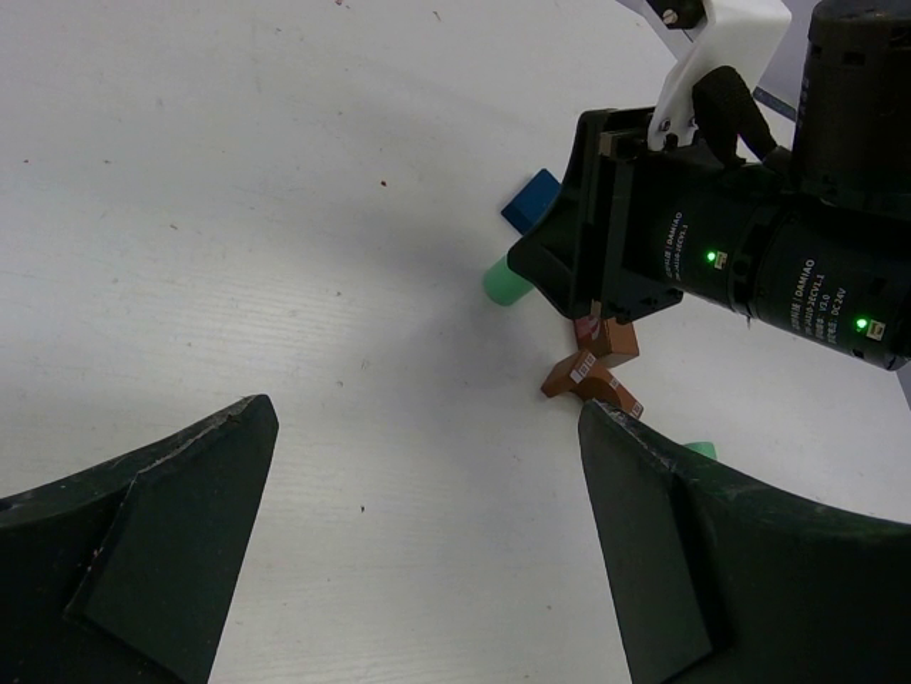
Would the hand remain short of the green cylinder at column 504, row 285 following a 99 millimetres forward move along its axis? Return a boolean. true
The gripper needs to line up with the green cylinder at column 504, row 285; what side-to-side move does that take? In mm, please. right by 43 millimetres
